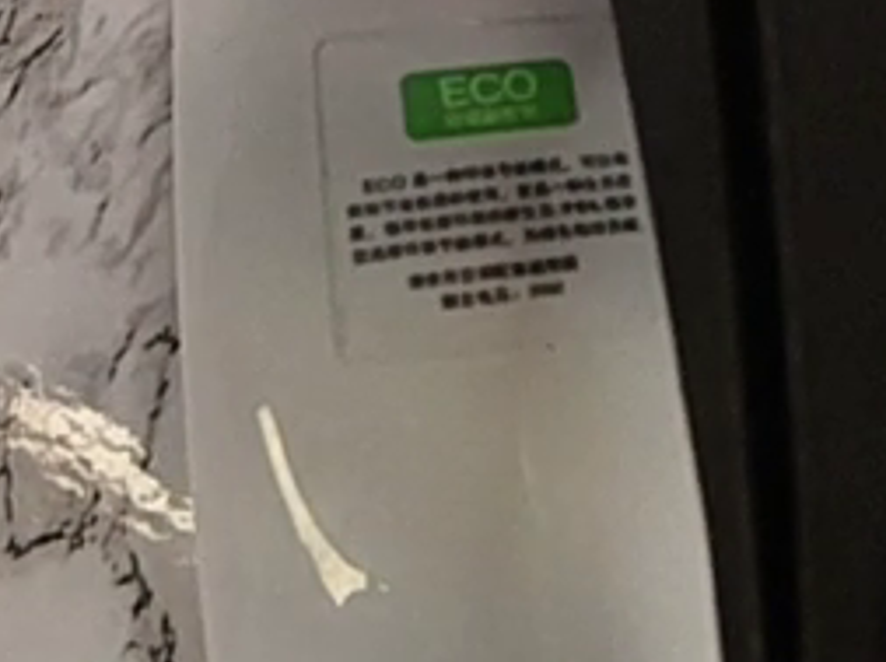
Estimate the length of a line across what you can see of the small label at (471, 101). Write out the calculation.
Real size ≈ 1.5 cm
Edges: (402, 109), (573, 91)
Size in the image = √((573 - 402)² + (109 - 91)²) = 172 px
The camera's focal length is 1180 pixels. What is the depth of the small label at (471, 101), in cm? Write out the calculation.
Depth = focal length × real size / size in the image = 1180 × 1.5 / 172 = 10.3 cm
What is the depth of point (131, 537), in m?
0.108
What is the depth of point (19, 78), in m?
0.116
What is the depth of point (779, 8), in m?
0.040
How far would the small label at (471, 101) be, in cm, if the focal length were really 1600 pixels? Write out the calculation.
Depth = focal length × real size / size in the image = 1600 × 1.5 / 172 = 14.0 cm
